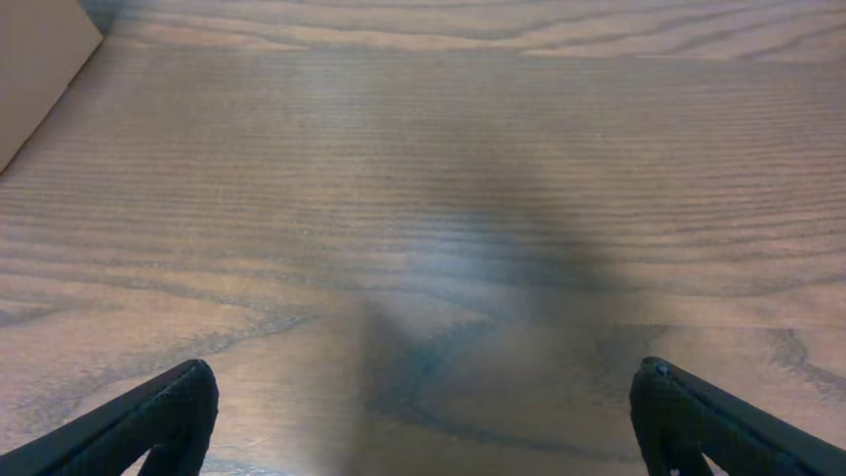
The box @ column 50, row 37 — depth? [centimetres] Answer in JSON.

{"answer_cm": 25.4}

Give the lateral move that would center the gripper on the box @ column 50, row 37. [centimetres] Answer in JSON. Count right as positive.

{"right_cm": -22.2}

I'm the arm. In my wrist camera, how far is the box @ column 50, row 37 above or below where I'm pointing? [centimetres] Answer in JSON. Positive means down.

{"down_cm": -7.4}

